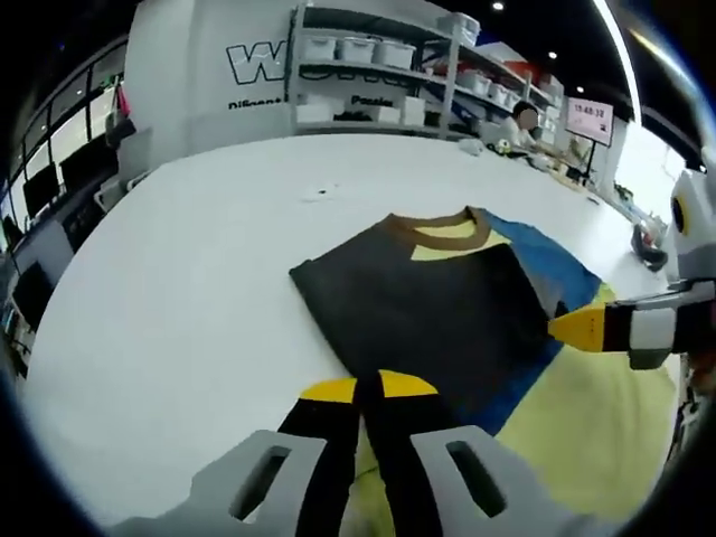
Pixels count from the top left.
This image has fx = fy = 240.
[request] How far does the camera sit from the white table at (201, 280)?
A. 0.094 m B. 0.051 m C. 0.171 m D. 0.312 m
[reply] C
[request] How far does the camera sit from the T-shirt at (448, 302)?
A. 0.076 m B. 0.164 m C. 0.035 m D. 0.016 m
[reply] B
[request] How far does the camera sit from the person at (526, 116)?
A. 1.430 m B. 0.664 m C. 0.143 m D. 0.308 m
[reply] A
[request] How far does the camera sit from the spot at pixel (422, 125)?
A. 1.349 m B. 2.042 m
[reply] B
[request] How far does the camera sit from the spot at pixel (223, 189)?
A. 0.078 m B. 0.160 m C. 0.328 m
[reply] C
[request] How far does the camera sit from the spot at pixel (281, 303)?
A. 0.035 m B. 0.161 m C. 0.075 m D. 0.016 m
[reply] B
